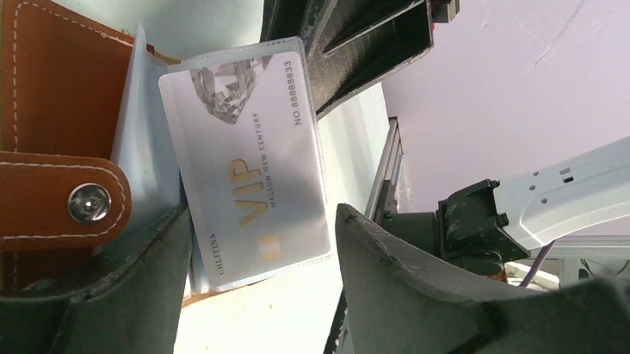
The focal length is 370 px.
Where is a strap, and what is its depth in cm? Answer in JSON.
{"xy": [8, 195], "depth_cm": 8.0}
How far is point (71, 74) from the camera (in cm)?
11.1
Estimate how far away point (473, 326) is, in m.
0.05
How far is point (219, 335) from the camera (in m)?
0.17
